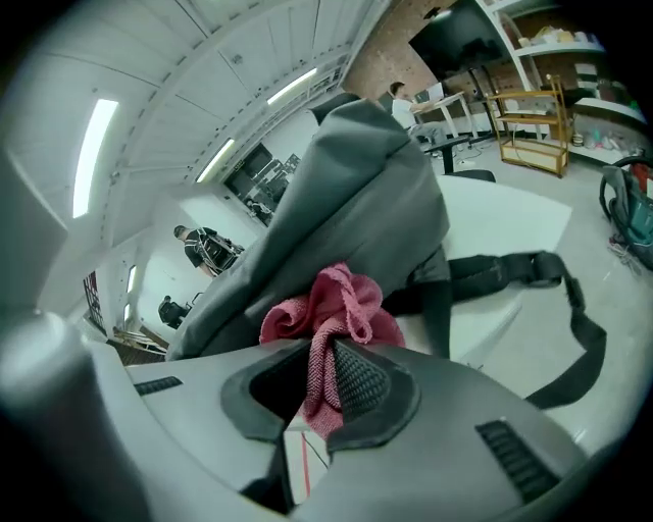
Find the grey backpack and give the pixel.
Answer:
(337, 204)

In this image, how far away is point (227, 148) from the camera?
8.187ft

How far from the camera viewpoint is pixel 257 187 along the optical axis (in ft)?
15.432

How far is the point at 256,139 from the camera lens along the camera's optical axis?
142.18 inches

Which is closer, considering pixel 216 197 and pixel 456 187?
pixel 456 187

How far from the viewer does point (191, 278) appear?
3155 millimetres

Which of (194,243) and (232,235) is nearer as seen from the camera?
(194,243)

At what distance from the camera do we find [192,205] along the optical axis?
108.56 inches

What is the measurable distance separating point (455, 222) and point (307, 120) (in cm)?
554.6

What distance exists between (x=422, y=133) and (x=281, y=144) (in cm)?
403.5

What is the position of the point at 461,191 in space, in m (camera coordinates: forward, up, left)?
(0.167, 0.097, -0.198)

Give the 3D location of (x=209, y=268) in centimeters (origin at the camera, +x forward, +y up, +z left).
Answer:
(165.8, -12.5, 139.9)

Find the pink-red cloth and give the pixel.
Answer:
(333, 306)

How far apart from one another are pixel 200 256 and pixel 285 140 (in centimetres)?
434.6

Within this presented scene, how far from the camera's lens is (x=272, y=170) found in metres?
4.511

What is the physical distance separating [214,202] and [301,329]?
15.717 ft

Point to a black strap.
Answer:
[509, 270]

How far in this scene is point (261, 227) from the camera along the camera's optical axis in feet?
16.679

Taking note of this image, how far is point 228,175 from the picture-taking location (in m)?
4.318

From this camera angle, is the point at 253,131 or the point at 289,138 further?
the point at 289,138
